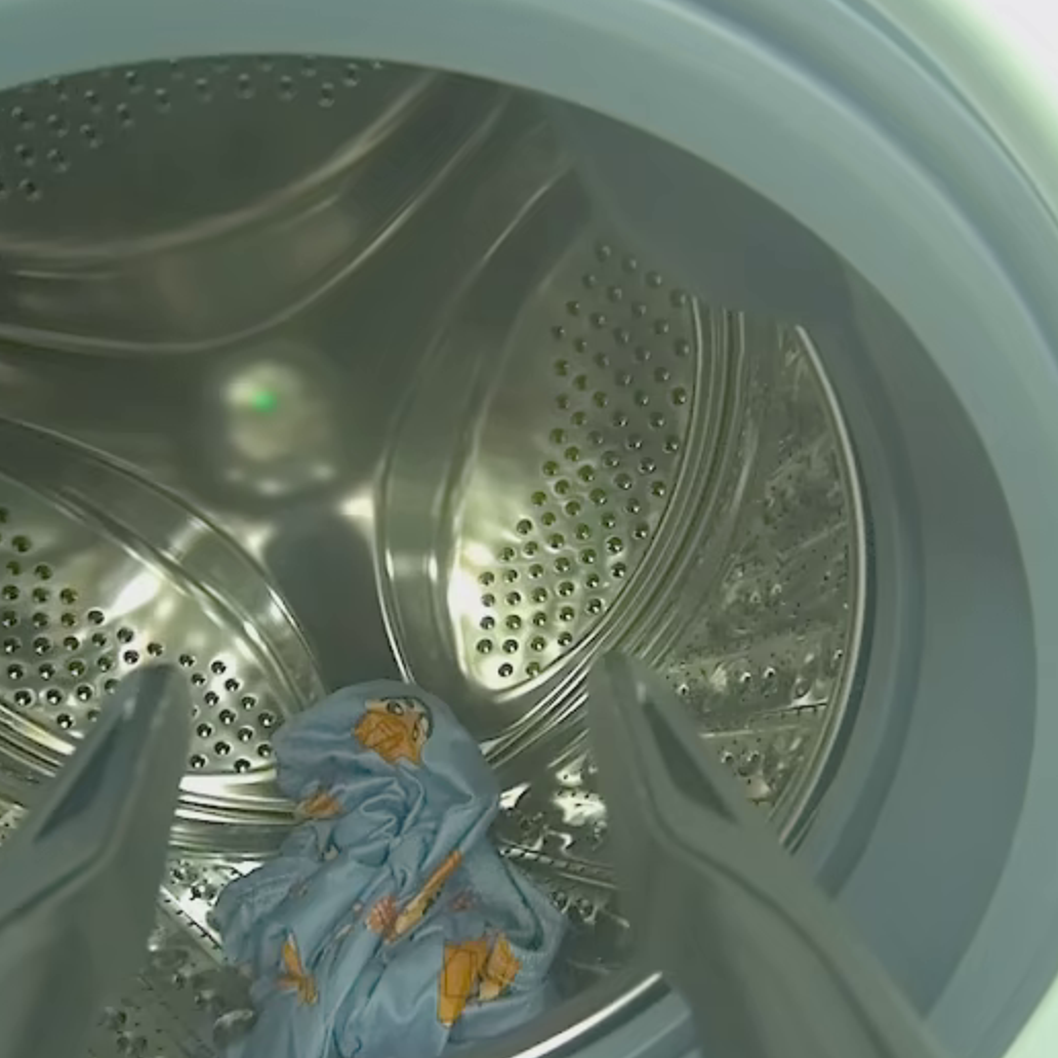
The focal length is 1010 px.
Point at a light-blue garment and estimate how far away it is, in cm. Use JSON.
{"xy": [384, 989], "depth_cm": 40.8}
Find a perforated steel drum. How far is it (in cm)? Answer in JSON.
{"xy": [201, 380], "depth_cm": 46.5}
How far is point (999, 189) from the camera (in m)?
0.143
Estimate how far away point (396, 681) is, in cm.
51.0
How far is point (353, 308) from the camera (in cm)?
46.5
